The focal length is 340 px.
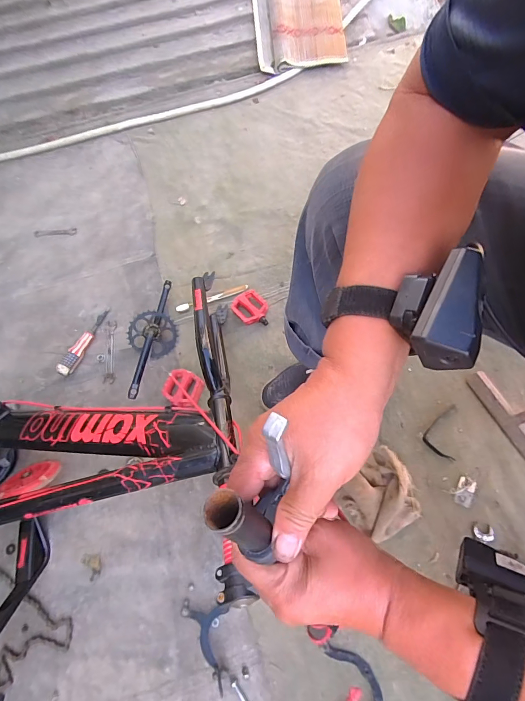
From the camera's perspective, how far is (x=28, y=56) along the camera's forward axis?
111.7cm

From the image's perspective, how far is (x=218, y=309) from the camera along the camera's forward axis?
2.689 ft

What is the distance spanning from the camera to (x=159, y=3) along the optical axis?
112.6cm

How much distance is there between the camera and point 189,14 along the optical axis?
3.752 feet

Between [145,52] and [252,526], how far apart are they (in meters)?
1.512

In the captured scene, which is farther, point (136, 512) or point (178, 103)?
point (178, 103)

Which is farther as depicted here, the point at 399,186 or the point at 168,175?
the point at 168,175

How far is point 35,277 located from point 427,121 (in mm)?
995

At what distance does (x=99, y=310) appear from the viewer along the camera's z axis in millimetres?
854

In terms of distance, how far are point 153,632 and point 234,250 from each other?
822 millimetres

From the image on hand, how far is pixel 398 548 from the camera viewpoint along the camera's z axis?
1.998ft

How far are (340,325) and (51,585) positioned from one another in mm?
714

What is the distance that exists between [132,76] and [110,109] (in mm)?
146

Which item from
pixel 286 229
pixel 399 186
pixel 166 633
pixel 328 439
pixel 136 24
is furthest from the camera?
pixel 136 24

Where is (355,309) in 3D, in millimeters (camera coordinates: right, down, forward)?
(59, -26, 220)

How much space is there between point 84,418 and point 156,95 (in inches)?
44.50

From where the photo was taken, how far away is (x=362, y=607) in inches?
9.31

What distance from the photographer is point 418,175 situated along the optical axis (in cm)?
22.0

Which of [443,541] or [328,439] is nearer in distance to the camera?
[328,439]

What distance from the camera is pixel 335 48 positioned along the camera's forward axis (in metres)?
1.099

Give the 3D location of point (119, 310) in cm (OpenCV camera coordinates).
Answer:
(-35.2, -10.0, 85.1)

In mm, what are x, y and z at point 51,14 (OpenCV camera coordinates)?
(-689, -1095, 1125)

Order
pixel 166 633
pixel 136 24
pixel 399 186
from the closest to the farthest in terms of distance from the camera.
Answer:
pixel 399 186 → pixel 166 633 → pixel 136 24
